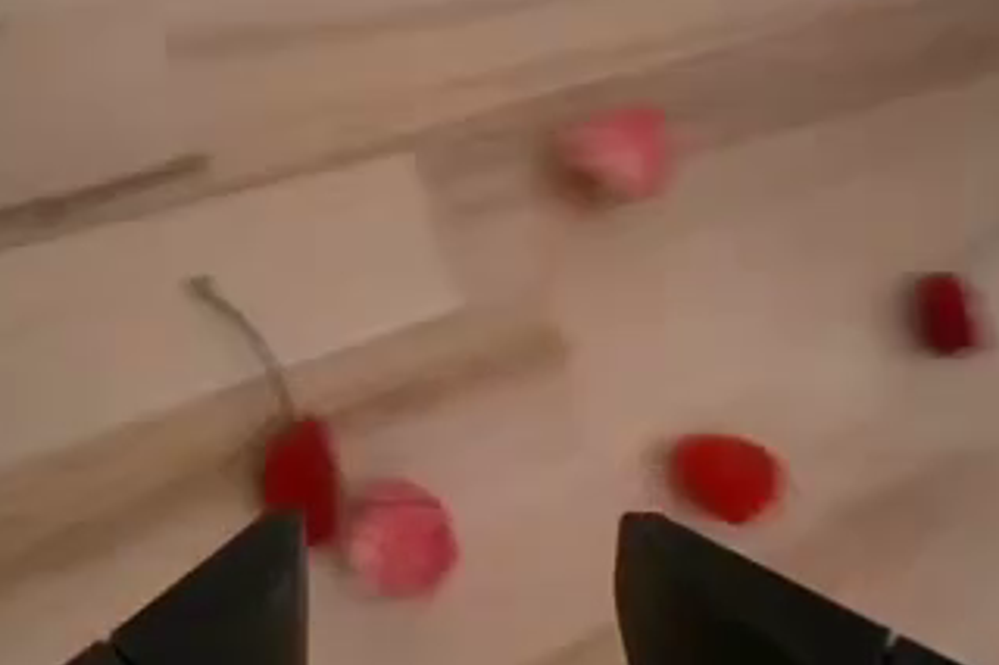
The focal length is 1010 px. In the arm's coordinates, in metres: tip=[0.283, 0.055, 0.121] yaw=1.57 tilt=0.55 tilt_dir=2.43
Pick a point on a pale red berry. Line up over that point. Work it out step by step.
Pale red berry: pixel (398, 538)
Going straight down, the gripper lands at: (203, 508)
Error right in the image: about 0.043 m
Error up in the image: about -0.007 m
Image right, in the arm's axes = (cos(yaw), sin(yaw)) = (cos(1.57), sin(1.57)) = (0.001, 1.000)
Image up, in the arm's axes = (-sin(yaw), cos(yaw)) = (-1.000, 0.001)
Move = error right * image right + error up * image up = 0.043 * (0.001, 1.000) + (-0.007) * (-1.000, 0.001) = (0.007, 0.043) m
Target = tip + move = (0.283, 0.055) + (0.007, 0.043) = (0.290, 0.098) m
Length of the move = sqrt(0.007^2 + 0.043^2) = 0.044 m
Already lined up (within 0.02 m)? 0.044 >= 0.02, so no
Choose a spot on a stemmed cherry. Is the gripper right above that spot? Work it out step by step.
Stemmed cherry: pixel (298, 472)
Going straight down, the gripper lands at: (203, 508)
Error right in the image: about 0.021 m
Error up in the image: about 0.008 m
Image right, in the arm's axes = (cos(yaw), sin(yaw)) = (cos(1.57), sin(1.57)) = (0.001, 1.000)
Image up, in the arm's axes = (-sin(yaw), cos(yaw)) = (-1.000, 0.001)
Move = error right * image right + error up * image up = 0.021 * (0.001, 1.000) + 0.008 * (-1.000, 0.001) = (-0.008, 0.021) m
Target = tip + move = (0.283, 0.055) + (-0.008, 0.021) = (0.275, 0.076) m
Length of the move = sqrt((-0.008)^2 + 0.021^2) = 0.022 m
Lined up (within 0.02 m)? 0.022 >= 0.02, so no
